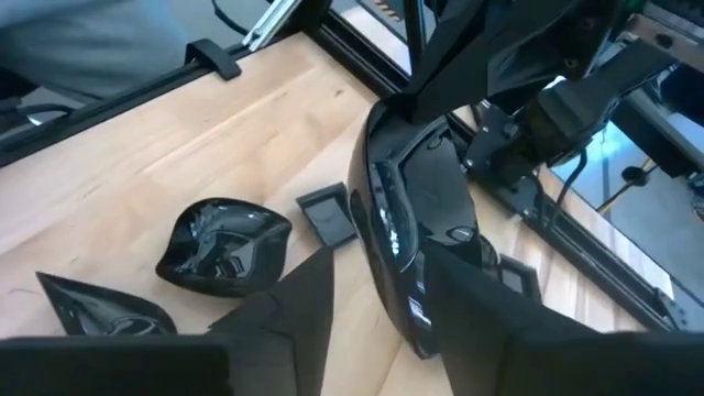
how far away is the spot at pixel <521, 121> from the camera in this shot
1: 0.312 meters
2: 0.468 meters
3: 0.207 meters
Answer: 2
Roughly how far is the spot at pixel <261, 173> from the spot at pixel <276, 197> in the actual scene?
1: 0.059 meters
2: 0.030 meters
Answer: 2
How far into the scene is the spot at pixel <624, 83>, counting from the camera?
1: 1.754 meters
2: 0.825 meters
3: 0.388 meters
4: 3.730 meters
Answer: 3
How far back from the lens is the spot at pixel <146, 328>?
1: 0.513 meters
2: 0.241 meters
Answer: 2
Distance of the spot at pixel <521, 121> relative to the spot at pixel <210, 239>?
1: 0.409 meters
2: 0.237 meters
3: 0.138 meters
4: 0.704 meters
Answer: 1
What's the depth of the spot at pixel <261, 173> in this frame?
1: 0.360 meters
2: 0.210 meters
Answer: 1
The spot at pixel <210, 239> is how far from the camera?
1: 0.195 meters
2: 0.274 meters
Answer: 2
